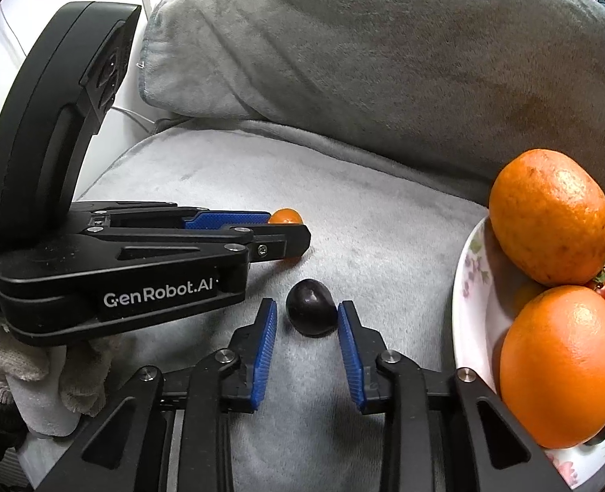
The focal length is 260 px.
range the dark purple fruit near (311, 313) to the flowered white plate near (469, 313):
73 mm.
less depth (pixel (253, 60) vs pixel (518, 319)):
Pixel (518, 319).
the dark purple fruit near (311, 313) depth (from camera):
114 mm.
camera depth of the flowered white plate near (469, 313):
94 mm.
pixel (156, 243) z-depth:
71 mm.
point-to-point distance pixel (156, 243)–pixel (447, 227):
165 mm.
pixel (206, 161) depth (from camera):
240 mm.
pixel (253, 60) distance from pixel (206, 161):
112 mm.
